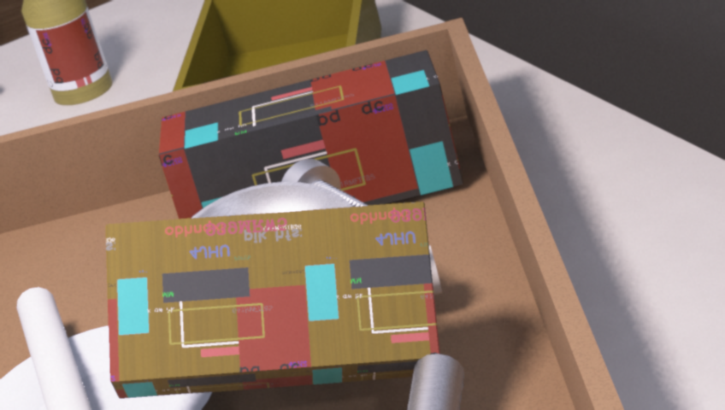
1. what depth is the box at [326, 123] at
1.095 m.
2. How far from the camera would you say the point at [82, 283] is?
1.136 m.
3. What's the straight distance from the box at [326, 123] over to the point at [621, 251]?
0.217 m.
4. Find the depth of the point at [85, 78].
1.403 m.
